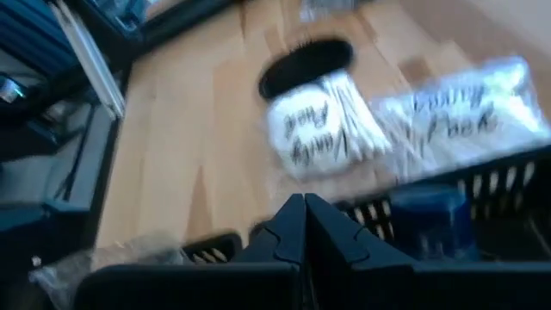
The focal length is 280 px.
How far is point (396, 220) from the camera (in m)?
0.115
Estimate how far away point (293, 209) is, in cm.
8.9
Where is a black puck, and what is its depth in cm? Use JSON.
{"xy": [306, 63], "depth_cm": 27.0}
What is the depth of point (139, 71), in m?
0.406
